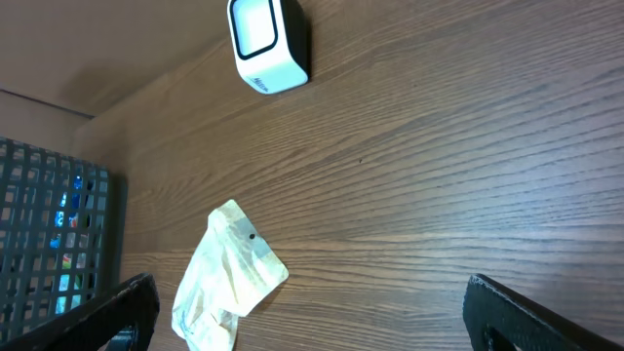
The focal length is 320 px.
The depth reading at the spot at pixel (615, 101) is 0.245 meters.
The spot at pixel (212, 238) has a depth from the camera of 0.450 meters.
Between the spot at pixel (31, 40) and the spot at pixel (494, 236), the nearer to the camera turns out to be the spot at pixel (494, 236).
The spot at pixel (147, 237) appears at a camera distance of 0.603 meters.
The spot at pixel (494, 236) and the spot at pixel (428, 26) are 0.232 meters apart.
